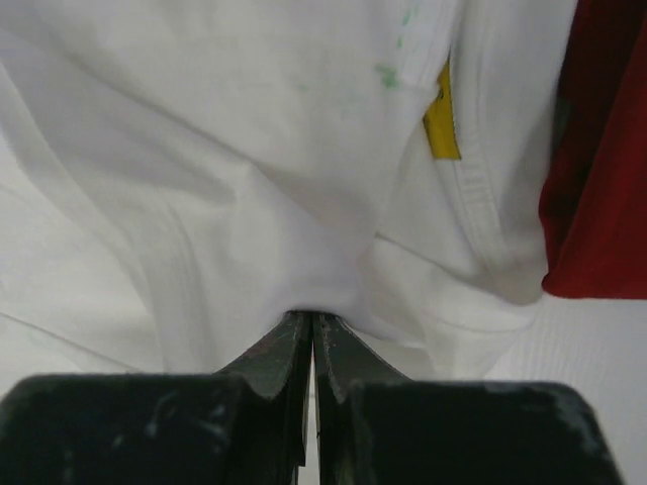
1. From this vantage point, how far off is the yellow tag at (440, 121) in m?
0.125
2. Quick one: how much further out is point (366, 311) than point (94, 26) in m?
0.033
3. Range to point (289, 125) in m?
0.130
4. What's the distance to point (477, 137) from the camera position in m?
0.127
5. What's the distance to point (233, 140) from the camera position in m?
0.134
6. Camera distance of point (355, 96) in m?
0.122
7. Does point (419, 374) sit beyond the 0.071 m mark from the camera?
yes
